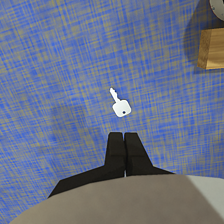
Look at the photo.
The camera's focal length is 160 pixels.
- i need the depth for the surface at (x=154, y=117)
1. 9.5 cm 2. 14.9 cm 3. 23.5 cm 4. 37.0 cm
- 3.
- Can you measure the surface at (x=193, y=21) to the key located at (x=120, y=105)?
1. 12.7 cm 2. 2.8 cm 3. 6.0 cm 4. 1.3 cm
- 1.
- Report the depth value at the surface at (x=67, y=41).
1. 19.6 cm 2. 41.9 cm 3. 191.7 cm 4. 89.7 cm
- 1.
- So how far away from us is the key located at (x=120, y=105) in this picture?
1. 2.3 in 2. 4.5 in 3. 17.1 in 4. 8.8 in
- 4.
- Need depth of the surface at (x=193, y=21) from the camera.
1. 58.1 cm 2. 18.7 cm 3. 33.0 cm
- 2.
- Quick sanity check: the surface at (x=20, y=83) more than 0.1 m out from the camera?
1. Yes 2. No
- 1.
